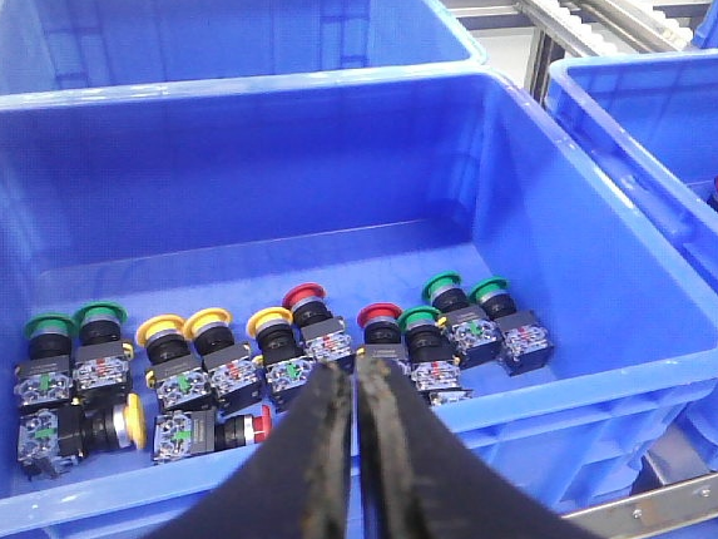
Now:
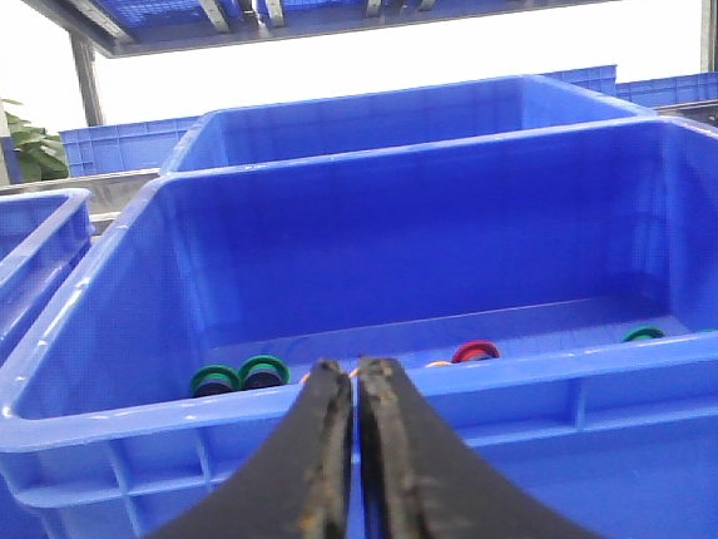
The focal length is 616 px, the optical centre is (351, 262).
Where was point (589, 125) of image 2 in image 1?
[425, 73]
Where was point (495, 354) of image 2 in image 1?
[322, 296]
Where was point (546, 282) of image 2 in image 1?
[374, 208]
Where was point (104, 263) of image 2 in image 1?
out of view
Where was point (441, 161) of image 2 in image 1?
[282, 102]
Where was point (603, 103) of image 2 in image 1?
[443, 27]
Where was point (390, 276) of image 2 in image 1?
[228, 205]
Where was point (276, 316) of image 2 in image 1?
[109, 241]
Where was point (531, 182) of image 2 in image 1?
[368, 124]
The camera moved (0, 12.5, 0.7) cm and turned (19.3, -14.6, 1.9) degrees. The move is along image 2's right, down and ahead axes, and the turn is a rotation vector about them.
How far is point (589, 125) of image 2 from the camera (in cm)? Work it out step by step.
Same point in image 1: (425, 73)
Lens distortion: small
With the camera's turn undone = (425, 73) rotated by (-19.3, 14.6, -1.9) degrees = (584, 277)
Disparity in y = 277 - 125 = 152 px
Pixels from centre = 277 - 262 = 15 px
Depth = (focal length · move down - pixels from centre · move ahead) / disparity = (616 · 12.5 - 15 · 0.7) / 152 = (7700 - 10.5) / 152 = 7689.5 / 152 = 50.6 cm
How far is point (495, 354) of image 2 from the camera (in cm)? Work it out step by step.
Same point in image 1: (322, 296)
Lens distortion: small
With the camera's turn undone = (322, 296) rotated by (-19.3, 14.6, -1.9) degrees = (492, 519)
Disparity in y = 519 - 354 = 165 px
Pixels from centre = 519 - 262 = 257 px
Depth = (focal length · move down - pixels from centre · move ahead) / disparity = (616 · 12.5 - 257 · 0.7) / 165 = (7700 - 179.9) / 165 = 7520.1 / 165 = 45.6 cm
